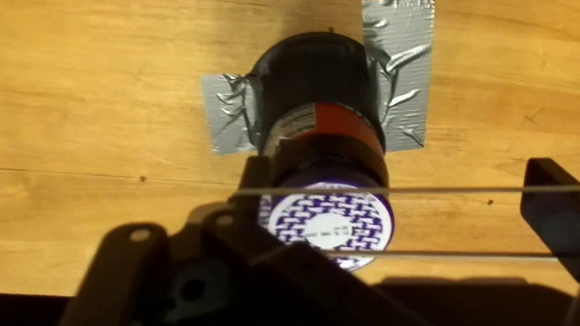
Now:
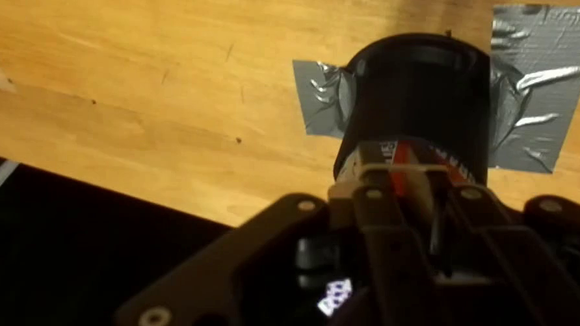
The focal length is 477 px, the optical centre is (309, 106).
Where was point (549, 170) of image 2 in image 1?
[421, 144]
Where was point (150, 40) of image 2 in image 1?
[52, 77]
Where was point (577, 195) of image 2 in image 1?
[444, 164]
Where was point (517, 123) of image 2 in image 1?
[391, 103]
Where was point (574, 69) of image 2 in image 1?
[423, 47]
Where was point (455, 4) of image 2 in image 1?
[334, 4]
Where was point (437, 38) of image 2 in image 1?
[324, 34]
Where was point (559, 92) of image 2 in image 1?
[416, 69]
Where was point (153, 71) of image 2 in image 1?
[51, 113]
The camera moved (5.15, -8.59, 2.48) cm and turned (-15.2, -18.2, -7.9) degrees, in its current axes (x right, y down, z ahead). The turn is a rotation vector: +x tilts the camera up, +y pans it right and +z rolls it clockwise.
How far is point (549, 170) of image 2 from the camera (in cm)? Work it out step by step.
In image 1: (421, 144)
Lens distortion: small
Corrected for the turn = (421, 144) rotated by (15.2, 18.2, 7.9) degrees = (605, 41)
Disparity in y = 41 - 170 = -129 px
Pixels from centre = 41 - 106 = -65 px
Depth = (focal length * move down - pixels from centre * move ahead) / disparity = (477 * (-8.59) - (-65) * 2.48) / (-129) = (-4097.43 - (-161.2)) / (-129) = -3936.23 / (-129) = 30.5 cm
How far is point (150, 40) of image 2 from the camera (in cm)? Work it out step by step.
In image 1: (52, 77)
Lens distortion: small
Corrected for the turn = (52, 77) rotated by (15.2, 18.2, 7.9) degrees = (230, -69)
Disparity in y = -69 - 40 = -109 px
Pixels from centre = -69 - 106 = -175 px
Depth = (focal length * move down - pixels from centre * move ahead) / disparity = (477 * (-8.59) - (-175) * 2.48) / (-109) = (-4097.43 - (-434)) / (-109) = -3663.43 / (-109) = 33.6 cm
